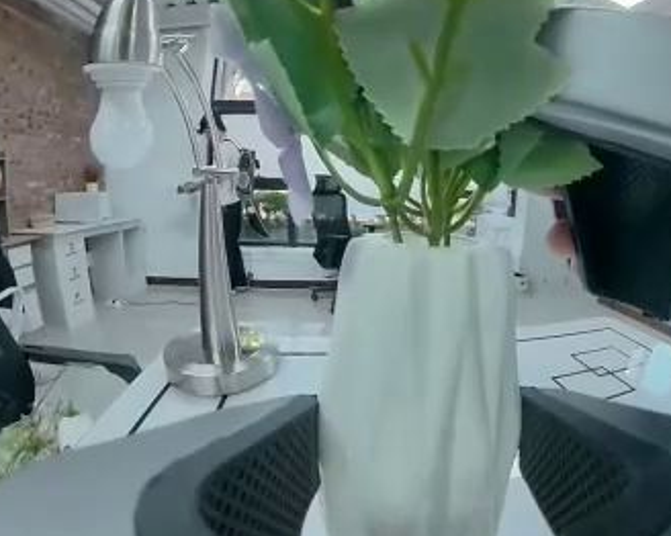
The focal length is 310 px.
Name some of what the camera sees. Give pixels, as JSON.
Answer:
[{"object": "white faceted vase", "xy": [420, 324]}]

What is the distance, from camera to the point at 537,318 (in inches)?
94.29

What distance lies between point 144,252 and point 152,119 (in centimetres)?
141.2

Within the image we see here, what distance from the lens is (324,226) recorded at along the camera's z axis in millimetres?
2809

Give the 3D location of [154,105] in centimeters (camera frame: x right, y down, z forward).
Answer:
(-202.8, -166.8, 298.3)

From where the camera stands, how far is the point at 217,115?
3.14 m

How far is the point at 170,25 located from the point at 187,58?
400 mm

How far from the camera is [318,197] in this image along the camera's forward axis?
2821 millimetres

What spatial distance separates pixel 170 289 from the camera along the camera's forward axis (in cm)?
319.4

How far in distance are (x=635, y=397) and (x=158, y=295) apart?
350.2 centimetres

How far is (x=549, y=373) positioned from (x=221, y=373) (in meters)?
0.41

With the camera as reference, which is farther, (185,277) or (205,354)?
(185,277)

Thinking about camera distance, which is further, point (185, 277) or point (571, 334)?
point (185, 277)

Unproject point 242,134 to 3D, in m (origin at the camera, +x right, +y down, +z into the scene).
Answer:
(-1.065, -1.434, 3.239)

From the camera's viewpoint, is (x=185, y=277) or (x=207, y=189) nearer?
(x=207, y=189)

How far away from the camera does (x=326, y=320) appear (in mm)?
2580

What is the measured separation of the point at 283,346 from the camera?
0.47 metres

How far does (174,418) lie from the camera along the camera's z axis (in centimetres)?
32.0
